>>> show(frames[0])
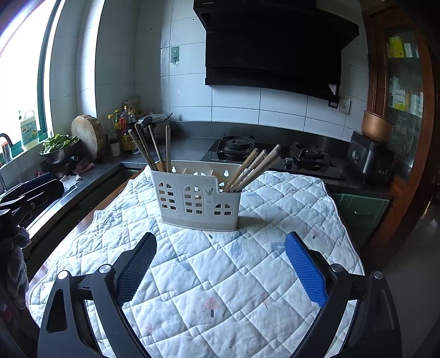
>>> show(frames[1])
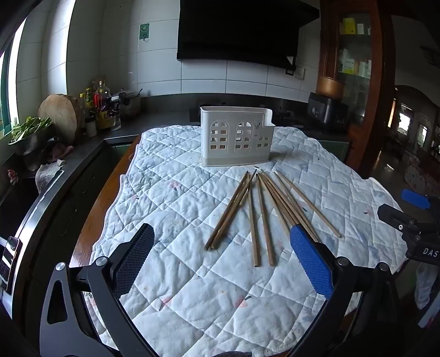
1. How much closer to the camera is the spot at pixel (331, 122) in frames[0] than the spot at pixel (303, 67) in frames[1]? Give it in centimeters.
15.7 cm
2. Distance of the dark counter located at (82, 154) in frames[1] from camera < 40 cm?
Nope
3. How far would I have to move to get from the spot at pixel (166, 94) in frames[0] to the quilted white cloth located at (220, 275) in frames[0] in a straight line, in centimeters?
About 123.4 cm
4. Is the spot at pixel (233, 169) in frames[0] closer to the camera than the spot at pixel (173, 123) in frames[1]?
Yep
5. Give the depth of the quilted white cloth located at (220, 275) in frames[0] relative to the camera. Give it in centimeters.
About 28.4 cm
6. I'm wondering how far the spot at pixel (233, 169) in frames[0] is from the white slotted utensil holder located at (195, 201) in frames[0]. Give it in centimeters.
About 10.6 cm
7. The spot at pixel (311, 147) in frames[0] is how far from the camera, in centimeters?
About 90.8 cm
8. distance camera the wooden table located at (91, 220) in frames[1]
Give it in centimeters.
About 26.0 cm
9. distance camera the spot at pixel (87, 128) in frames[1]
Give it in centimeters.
About 65.8 cm
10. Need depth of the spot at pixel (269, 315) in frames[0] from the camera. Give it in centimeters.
About 21.1 cm
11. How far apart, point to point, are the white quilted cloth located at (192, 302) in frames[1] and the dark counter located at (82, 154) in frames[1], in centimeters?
About 70.2 cm
